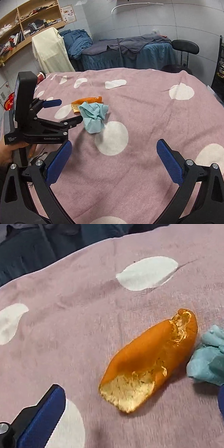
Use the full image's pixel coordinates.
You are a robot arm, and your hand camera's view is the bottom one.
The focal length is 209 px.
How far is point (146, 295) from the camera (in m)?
0.20
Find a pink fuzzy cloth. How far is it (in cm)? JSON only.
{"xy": [209, 263], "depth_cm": 20.7}
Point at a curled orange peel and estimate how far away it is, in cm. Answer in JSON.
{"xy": [150, 360], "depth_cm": 13.4}
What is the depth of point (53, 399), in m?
0.10
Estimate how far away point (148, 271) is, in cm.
22.1
